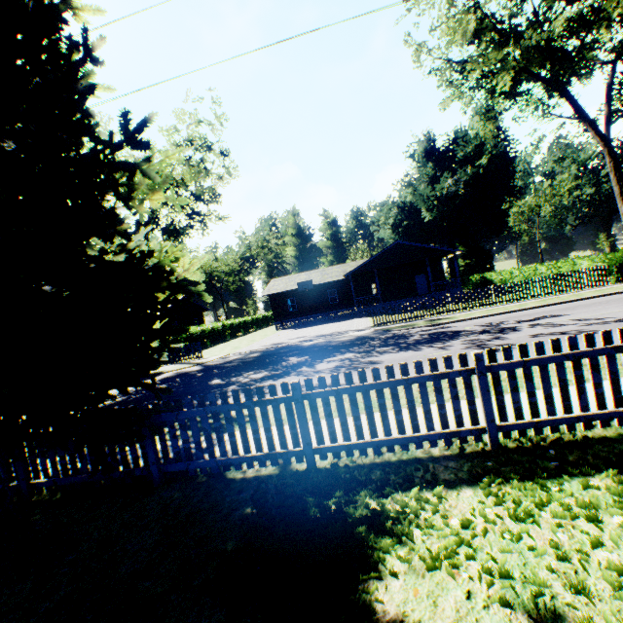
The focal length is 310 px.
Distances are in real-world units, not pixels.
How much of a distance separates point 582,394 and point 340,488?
10.9 ft

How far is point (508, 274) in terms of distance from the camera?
29.3 metres

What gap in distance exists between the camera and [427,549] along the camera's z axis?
8.99 ft

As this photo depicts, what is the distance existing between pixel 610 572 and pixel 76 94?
8.33m

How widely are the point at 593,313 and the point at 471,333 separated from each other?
13.4 feet

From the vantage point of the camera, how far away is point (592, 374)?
3955 millimetres

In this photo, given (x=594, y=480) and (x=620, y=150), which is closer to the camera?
(x=594, y=480)

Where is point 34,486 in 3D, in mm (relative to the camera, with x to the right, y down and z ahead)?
(-4730, 2984, 5320)

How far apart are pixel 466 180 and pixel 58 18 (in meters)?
42.8

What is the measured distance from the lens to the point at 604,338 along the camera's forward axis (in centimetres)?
391

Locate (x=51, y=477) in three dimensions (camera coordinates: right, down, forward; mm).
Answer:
(-4461, 2843, 5336)

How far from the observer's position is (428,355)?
9930mm

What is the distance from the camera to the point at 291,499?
3750 millimetres

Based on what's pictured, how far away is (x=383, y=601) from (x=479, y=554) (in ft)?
3.03

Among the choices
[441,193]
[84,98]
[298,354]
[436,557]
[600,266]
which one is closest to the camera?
[436,557]

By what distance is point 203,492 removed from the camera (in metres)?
4.47

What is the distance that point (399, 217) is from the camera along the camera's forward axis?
153 ft

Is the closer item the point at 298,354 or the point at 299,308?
the point at 298,354

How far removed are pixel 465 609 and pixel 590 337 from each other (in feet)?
11.4

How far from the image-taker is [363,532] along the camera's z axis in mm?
3033

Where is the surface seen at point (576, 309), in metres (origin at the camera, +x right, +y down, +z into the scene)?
(10.96, -0.10, 12.87)

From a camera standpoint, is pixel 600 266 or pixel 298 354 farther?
pixel 600 266

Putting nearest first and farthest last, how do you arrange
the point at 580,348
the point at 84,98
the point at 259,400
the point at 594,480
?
the point at 594,480 → the point at 259,400 → the point at 84,98 → the point at 580,348
